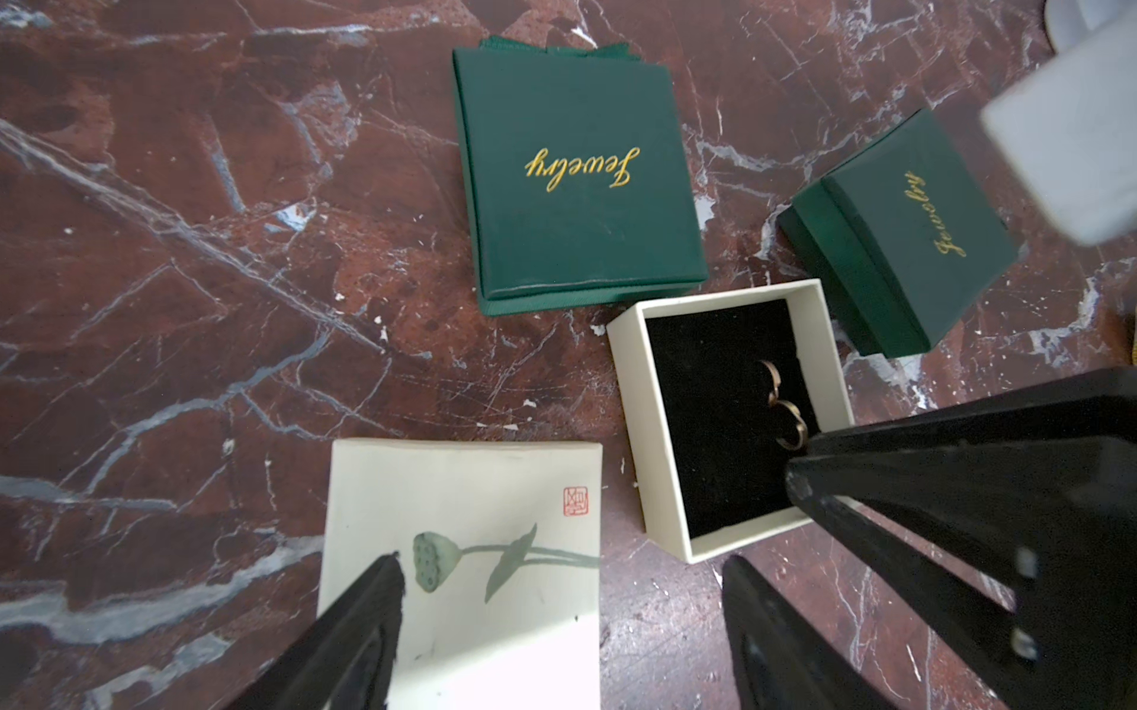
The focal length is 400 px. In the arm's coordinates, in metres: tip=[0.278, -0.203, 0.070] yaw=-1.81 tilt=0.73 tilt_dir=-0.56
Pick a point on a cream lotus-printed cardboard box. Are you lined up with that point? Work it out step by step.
Cream lotus-printed cardboard box: pixel (487, 513)
Spot straight below the gripper: (534, 543)
Gap right in the picture ≈ -0.016 m
Gap up in the picture ≈ 0.010 m
Picture right, in the arm's axes = (cos(yaw), sin(yaw)) = (cos(-1.81), sin(-1.81)) = (-0.237, -0.972)
Picture up, in the arm's axes = (-sin(yaw), cos(yaw)) = (0.972, -0.237)
Move = gap right × picture right + gap up × picture up = -0.016 × (-0.237, -0.972) + 0.010 × (0.972, -0.237) = (0.014, 0.013) m
New position = tip + move = (0.278, -0.203) + (0.014, 0.013) = (0.292, -0.190) m
Length of the move = √(0.014² + 0.013²) = 0.019 m
Lined up (within 0.02 m)? 0.019 < 0.02, so yes
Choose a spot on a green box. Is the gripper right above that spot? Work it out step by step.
Green box: pixel (894, 228)
Spot straight below the gripper: (534, 543)
Gap right in the picture ≈ 0.155 m
Gap up in the picture ≈ 0.116 m
Picture right, in the arm's axes = (cos(yaw), sin(yaw)) = (cos(-1.81), sin(-1.81)) = (-0.237, -0.972)
Picture up, in the arm's axes = (-sin(yaw), cos(yaw)) = (0.972, -0.237)
Move = gap right × picture right + gap up × picture up = 0.155 × (-0.237, -0.972) + 0.116 × (0.972, -0.237) = (0.076, -0.178) m
New position = tip + move = (0.278, -0.203) + (0.076, -0.178) = (0.354, -0.381) m
Length of the move = √(0.076² + (-0.178)²) = 0.194 m
Lined up (within 0.02 m)? 0.194 ≥ 0.02, so no
